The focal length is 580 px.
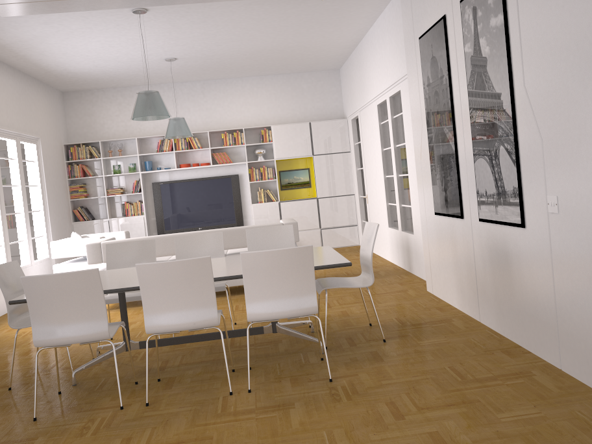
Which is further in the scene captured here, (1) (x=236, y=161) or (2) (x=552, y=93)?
(1) (x=236, y=161)

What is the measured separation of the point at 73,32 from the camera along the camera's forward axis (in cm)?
723

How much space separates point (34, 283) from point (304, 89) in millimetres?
8487

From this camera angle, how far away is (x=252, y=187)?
37.1 ft

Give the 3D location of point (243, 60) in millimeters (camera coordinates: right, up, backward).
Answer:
(-902, 2752, -9759)

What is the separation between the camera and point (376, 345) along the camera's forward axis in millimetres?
4550

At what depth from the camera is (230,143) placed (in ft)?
36.0

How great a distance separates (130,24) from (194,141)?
393 cm

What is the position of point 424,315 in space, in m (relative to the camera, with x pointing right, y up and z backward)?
(1.19, -0.86, -5.34)

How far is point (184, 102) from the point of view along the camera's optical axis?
11188 mm

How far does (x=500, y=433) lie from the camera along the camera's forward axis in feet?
9.41

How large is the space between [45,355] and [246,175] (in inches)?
254

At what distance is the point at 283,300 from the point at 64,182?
806cm

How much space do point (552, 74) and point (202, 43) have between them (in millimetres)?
6041

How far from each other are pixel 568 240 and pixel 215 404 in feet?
7.79

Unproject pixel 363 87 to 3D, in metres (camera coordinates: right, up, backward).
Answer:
(1.10, 2.20, -9.37)

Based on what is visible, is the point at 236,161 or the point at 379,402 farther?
the point at 236,161

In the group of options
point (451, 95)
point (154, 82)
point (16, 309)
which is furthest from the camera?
point (154, 82)

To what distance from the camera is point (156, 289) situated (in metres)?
3.72

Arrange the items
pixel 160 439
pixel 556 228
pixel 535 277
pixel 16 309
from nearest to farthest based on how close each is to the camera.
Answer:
pixel 160 439 < pixel 556 228 < pixel 535 277 < pixel 16 309

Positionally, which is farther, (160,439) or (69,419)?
(69,419)

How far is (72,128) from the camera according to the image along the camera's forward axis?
36.3ft

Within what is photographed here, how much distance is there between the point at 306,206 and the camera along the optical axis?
11.1 m
